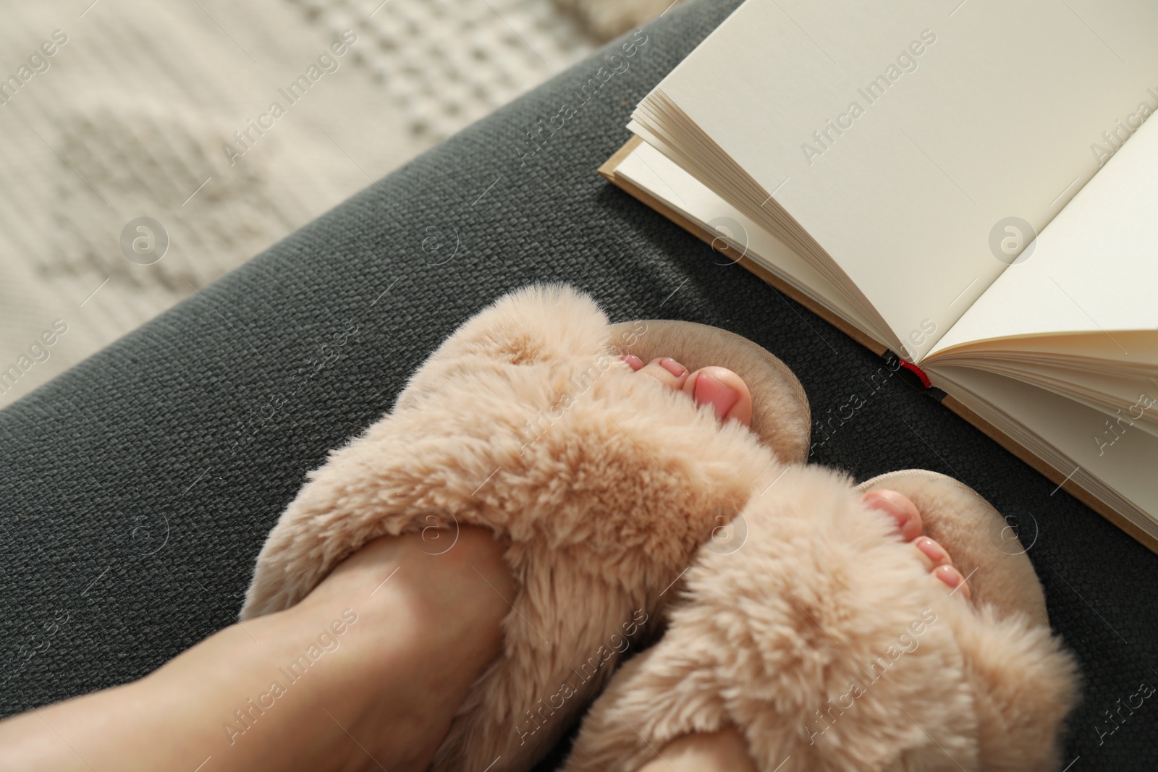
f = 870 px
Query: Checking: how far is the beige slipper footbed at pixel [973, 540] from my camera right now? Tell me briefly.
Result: 37.4 centimeters or so.
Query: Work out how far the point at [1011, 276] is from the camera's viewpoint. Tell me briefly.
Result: Estimated at 36.5 centimeters.
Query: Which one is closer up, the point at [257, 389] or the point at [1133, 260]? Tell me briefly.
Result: Should be the point at [1133, 260].
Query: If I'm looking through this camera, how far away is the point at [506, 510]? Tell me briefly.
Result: I'd say 34.2 centimeters.
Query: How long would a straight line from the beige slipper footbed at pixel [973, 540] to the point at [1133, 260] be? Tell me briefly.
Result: 12.9 centimeters
